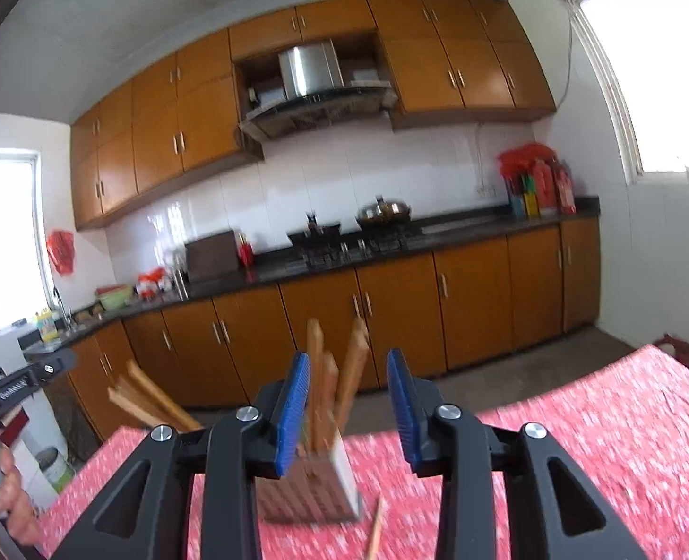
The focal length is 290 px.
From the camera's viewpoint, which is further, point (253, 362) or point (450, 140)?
point (450, 140)

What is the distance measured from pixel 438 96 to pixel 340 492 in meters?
1.768

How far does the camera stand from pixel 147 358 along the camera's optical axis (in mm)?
1529

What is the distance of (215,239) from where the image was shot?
187.4 cm

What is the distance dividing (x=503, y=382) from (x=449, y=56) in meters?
1.897

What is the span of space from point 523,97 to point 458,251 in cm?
117.5

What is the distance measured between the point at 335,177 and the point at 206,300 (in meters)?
1.105

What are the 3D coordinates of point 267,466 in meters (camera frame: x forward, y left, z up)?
(0.063, 0.020, -0.048)

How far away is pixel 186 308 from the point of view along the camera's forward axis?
4.702ft

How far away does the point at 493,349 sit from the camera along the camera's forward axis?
1.454m

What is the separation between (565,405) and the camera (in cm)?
34.2

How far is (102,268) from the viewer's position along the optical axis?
1.874 m

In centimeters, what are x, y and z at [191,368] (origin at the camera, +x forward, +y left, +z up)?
(152.1, 91.7, -52.7)

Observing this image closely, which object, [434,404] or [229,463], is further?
[434,404]

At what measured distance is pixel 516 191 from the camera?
65.77 inches

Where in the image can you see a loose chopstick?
(373, 545)

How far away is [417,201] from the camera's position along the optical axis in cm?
184.6

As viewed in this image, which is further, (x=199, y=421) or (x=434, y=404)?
(x=199, y=421)
